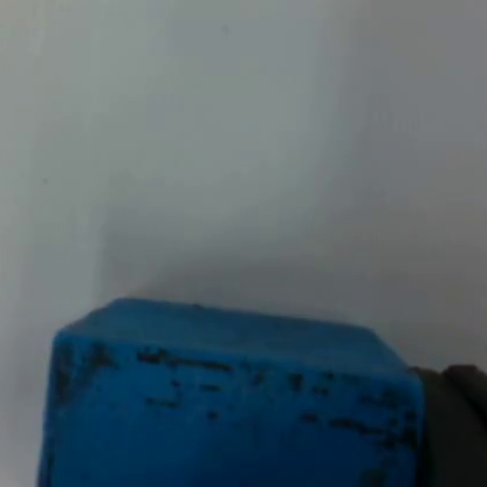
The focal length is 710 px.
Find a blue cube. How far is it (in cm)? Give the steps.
Pixel: (230, 399)
Endpoints: (47, 393), (423, 393)
Span in the image = 423 - 47 = 376 px
Real span: about 5.0 cm
Distance = focal length * real span / span in the image = 710 * 5.0 / 376 = 9.4 cm
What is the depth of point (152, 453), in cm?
9.5
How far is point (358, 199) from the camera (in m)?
0.141
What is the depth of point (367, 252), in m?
0.141
